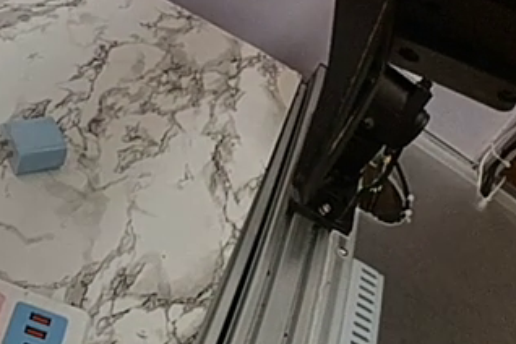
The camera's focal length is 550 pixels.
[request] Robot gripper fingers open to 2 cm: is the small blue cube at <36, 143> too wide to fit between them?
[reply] Yep.
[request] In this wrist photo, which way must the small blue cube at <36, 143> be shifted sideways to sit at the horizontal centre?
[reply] Right.
